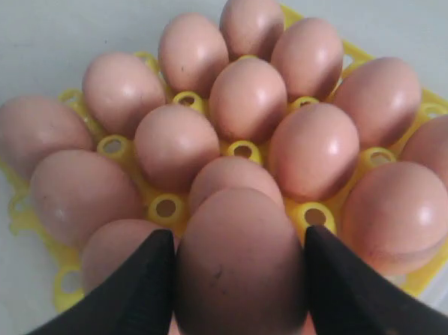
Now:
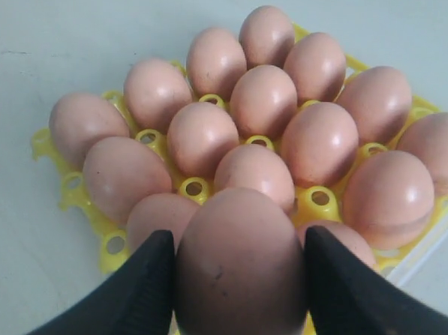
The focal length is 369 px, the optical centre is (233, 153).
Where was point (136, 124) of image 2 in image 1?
[100, 128]
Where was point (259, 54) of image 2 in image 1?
[243, 42]
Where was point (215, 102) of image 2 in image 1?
[192, 101]
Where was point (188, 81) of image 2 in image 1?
[161, 75]
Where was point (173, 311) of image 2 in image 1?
on the gripper
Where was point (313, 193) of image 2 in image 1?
[306, 212]
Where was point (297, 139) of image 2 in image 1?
[287, 147]
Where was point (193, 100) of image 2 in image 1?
[166, 99]
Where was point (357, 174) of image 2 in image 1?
[359, 190]
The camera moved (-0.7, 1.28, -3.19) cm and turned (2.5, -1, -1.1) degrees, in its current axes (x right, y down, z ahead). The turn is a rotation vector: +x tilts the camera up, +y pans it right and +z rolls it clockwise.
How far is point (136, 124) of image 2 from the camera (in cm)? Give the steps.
Same point in image 1: (100, 128)
Lens distortion: small
With the camera's turn undone = (100, 128) rotated by (-2.5, 1, 1.1) degrees = (108, 142)
Disparity in x = 108 - 136 = -28 px
Pixels from centre = 108 - 233 = -125 px
Depth = (focal length * move right - pixels from centre * move ahead) / disparity = (369 * (-0.7) - (-125) * (-3.19)) / (-28) = (-258.3 - 398.75) / (-28) = -657.05 / (-28) = 23.5 cm
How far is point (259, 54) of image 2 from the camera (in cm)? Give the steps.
Same point in image 1: (243, 42)
Lens distortion: small
With the camera's turn undone = (243, 42) rotated by (-2.5, 1, 1.1) degrees = (251, 60)
Disparity in x = 251 - 259 = -8 px, too small to triangulate
Depth by eye ~ 26.4 cm
